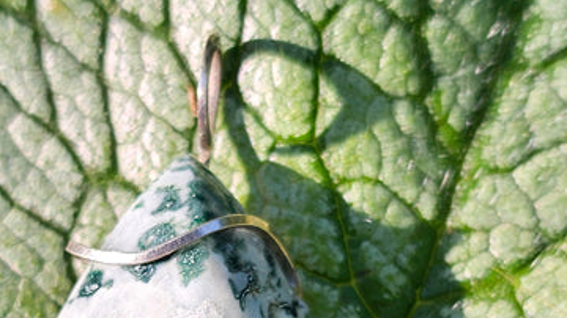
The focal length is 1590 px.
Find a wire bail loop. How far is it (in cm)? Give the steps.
Position in the image: (208, 98)
Endpoints: (202, 162), (213, 35)
Apparent size = sqrt((213 - 202)^2 + (162 - 35)^2) = 127 px
Real size ≈ 1.0 cm
Depth = focal length * real size / apparent size = 1590 * 1.0 / 127 = 12.5 cm
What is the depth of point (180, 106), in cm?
13.0
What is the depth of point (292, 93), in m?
0.128
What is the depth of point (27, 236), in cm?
12.9
